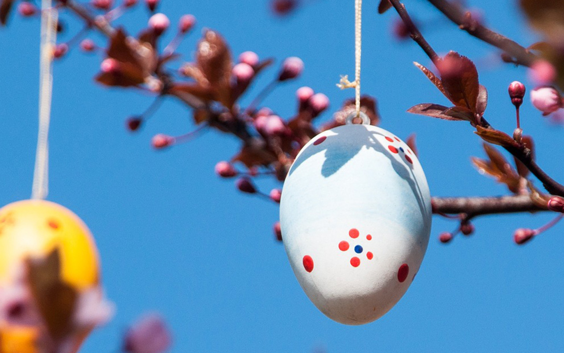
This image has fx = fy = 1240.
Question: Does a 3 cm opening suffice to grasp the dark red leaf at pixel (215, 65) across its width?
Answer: yes

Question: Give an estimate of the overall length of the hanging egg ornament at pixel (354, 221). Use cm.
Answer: 6.3

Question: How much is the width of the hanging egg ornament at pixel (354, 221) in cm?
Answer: 4.5

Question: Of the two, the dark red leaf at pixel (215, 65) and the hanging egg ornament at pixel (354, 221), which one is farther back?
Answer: dark red leaf

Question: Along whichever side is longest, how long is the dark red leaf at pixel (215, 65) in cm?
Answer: 2.8

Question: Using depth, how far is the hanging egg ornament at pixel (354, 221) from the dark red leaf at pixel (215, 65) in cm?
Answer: 10.7

